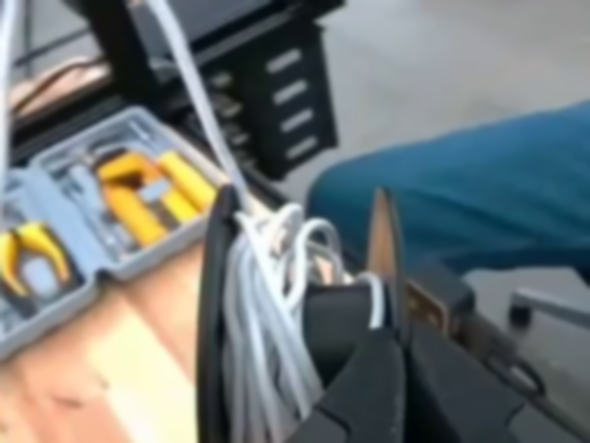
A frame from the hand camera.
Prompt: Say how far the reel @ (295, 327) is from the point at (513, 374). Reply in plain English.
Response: Between the reel @ (295, 327) and the point at (513, 374), the distance is 29.0 centimeters.

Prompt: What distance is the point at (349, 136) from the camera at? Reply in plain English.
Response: Looking through the camera, the point at (349, 136) is about 178.7 centimeters away.

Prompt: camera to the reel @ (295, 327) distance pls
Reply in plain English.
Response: The reel @ (295, 327) has a depth from the camera of 12.2 centimeters.

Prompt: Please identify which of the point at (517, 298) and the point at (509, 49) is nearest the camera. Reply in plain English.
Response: Depth-wise, of the point at (517, 298) and the point at (509, 49), the nearer is the point at (517, 298).

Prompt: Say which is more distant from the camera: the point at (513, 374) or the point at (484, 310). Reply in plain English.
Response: Of the point at (513, 374) and the point at (484, 310), the one sitting further away is the point at (484, 310).

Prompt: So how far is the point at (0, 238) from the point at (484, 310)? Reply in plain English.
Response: In the real scene, the point at (0, 238) and the point at (484, 310) are separated by 91.0 centimeters, point to point.

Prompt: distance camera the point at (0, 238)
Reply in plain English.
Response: The distance between the camera and the point at (0, 238) comes out to 56.3 centimeters.

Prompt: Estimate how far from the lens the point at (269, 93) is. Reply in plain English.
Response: The point at (269, 93) has a depth from the camera of 79.1 centimeters.

